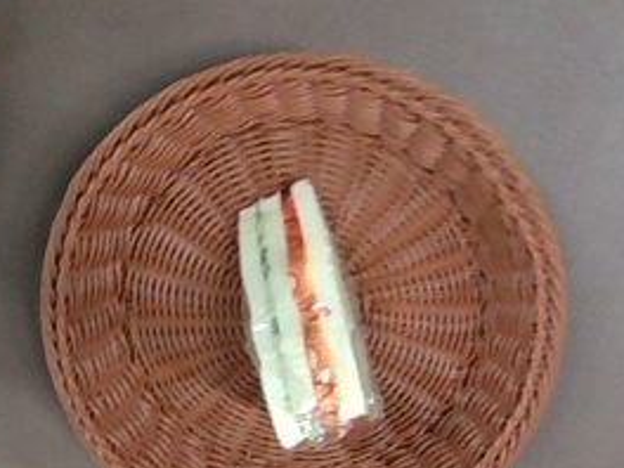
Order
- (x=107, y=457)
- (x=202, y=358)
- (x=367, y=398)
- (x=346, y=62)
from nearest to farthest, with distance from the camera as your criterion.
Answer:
(x=367, y=398) < (x=346, y=62) < (x=107, y=457) < (x=202, y=358)

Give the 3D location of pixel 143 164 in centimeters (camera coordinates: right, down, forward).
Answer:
(-9.5, -3.8, 52.0)

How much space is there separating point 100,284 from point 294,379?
15.0cm

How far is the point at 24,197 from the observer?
1.843ft

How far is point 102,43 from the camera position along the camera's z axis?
0.545 meters

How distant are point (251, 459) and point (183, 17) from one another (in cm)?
26.8

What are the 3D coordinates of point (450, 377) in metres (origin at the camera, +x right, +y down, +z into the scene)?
(0.083, 0.087, 0.553)

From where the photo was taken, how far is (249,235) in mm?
516

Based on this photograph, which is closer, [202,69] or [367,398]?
[367,398]

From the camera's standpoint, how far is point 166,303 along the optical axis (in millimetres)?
555

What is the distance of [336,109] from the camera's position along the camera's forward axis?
0.520 meters

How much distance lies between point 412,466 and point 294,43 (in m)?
0.260

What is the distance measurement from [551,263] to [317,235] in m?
0.126

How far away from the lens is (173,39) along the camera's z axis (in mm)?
544

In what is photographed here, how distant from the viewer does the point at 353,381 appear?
44.9cm

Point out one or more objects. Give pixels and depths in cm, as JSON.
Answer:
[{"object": "basket", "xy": [133, 365], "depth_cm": 55.7}]

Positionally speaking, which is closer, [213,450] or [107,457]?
[107,457]

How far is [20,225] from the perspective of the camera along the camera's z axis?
22.23 inches
